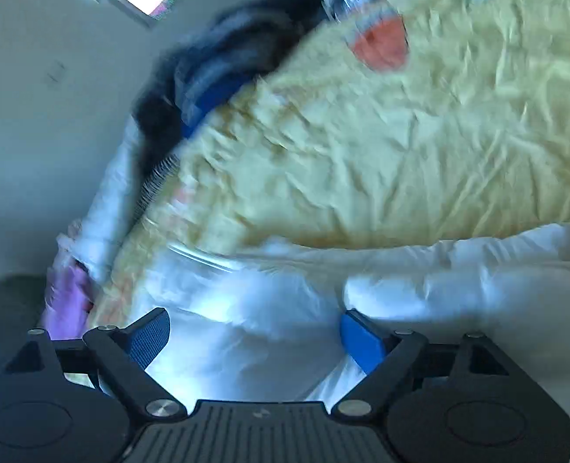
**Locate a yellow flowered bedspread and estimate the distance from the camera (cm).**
<396, 141>, 25.7 cm

